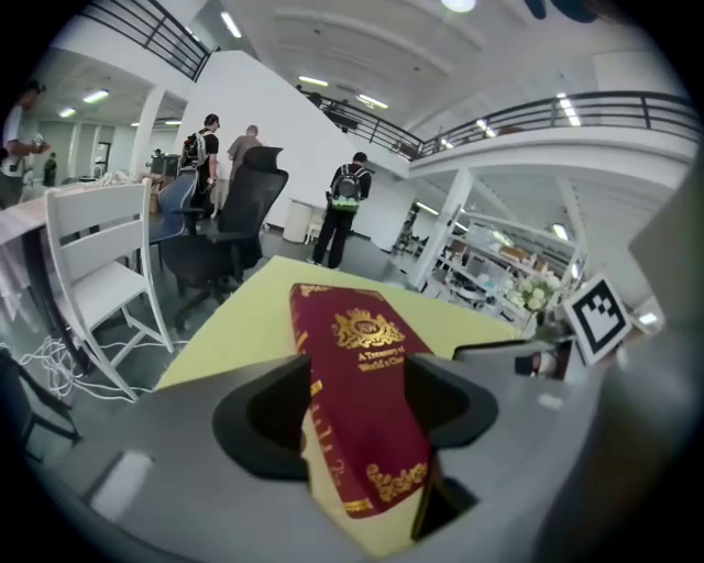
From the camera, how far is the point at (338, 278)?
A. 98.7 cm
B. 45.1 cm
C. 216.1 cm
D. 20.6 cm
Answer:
B.
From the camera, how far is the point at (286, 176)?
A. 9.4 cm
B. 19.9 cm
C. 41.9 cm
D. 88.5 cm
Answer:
D.
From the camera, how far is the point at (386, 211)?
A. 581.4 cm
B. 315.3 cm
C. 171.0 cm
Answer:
A.
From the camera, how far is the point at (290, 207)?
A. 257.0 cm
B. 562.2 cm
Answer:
A.
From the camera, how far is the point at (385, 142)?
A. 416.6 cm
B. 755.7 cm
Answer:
A.
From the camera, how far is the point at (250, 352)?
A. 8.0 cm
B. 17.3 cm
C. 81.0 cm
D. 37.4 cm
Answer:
B.
